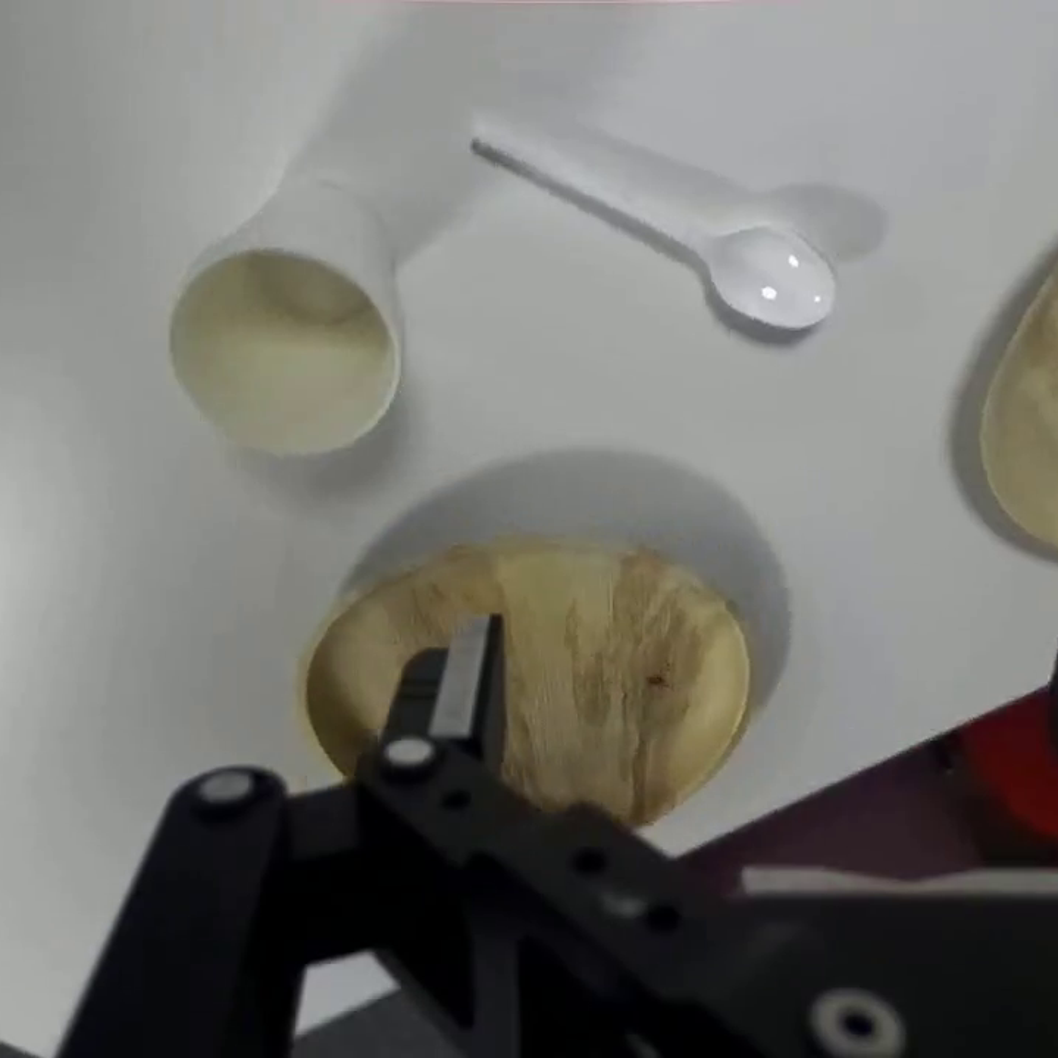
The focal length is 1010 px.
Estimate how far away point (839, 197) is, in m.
0.42
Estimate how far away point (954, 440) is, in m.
0.50
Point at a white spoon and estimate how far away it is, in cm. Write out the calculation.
Position in the image: (769, 269)
Opposite edges: (543, 126), (830, 309)
Apparent size = √((830 − 543)² + (309 − 126)²) = 340 px
Actual size ≈ 14.0 cm
Distance from the camera = focal length × actual size ÷ apparent size = 1010 × 14.0 ÷ 340 = 41.6 cm
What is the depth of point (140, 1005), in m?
0.08
